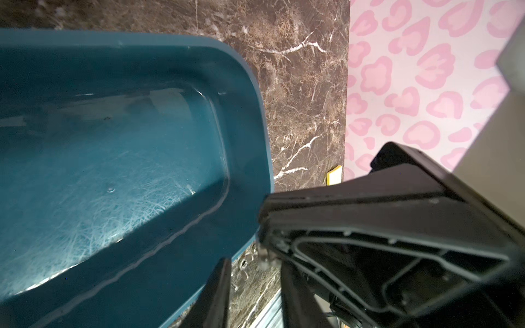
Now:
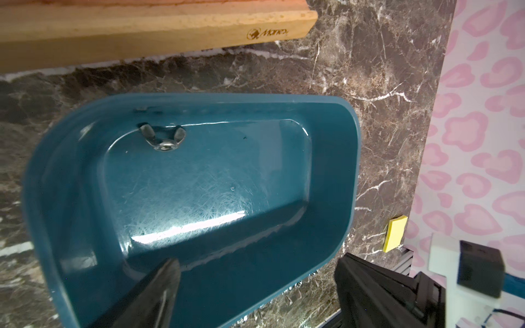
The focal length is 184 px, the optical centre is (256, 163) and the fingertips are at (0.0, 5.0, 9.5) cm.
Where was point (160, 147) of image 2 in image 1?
out of view
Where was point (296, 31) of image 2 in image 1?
out of view
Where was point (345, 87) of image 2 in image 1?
[248, 37]
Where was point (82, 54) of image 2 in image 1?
out of view
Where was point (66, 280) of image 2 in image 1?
out of view
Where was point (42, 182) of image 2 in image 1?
out of view
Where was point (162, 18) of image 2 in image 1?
out of view
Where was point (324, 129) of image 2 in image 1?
[221, 88]
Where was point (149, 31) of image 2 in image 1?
out of view
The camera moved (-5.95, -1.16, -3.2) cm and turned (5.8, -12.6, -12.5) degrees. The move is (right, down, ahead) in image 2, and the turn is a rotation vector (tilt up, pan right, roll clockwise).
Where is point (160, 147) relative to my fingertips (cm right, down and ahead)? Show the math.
In image 1: out of view, so can't triangulate
Depth ≈ 15.2 cm
Right of the camera = (x - centre x) × depth / focal length = (160 - 256) × 15.2 / 184 = -7.9 cm
Down from the camera = (y - centre y) × depth / focal length = (147 - 163) × 15.2 / 184 = -1.3 cm
Offset = (right, down, depth) - fingertips = (-7.9, -1.3, 15.2) - (0.0, 5.0, 9.5) = (-7.9, -6.3, 5.7) cm
If I closed now, would that point be between the fingertips? no
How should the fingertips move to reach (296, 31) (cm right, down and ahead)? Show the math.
In image 1: out of view, so can't triangulate
Depth ≈ 14.6 cm
Right of the camera ≈ 3.2 cm
Down from the camera ≈ -9.9 cm
Offset = (right, down, depth) - fingertips = (3.2, -9.9, 14.6) - (0.0, 5.0, 9.5) = (3.2, -14.9, 5.1) cm
If I closed now, would that point be between the fingertips? no
